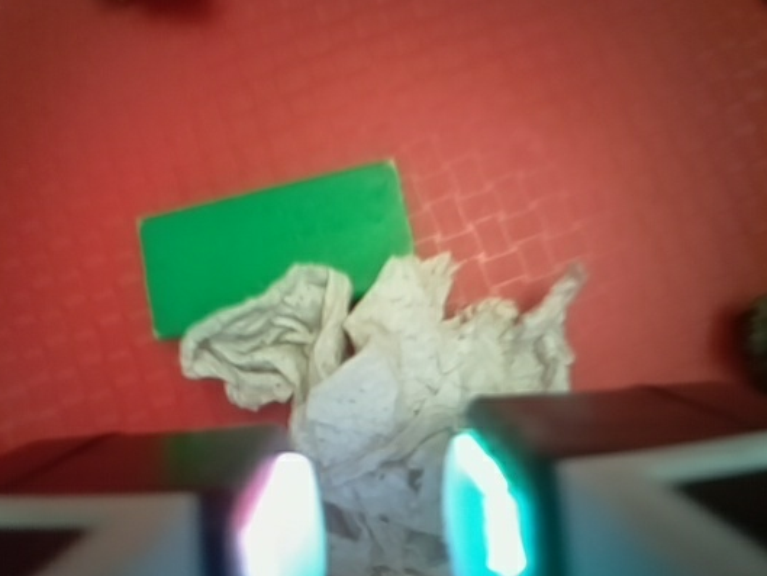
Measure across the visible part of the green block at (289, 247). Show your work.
Actual span ≈ 6.0 cm
Edges: (145, 281), (408, 220)
Span in pixels = √((408 - 145)² + (281 - 220)²) = 270 px
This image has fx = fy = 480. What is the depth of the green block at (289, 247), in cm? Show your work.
Distance = focal length · actual span / span in pixels = 480 · 6.0 / 270 = 10.7 cm
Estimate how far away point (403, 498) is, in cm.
9.4
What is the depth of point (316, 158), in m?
0.122
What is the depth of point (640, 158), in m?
0.120
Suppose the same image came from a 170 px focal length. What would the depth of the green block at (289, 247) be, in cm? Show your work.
Distance = focal length · actual span / span in pixels = 170 · 6.0 / 270 = 3.8 cm
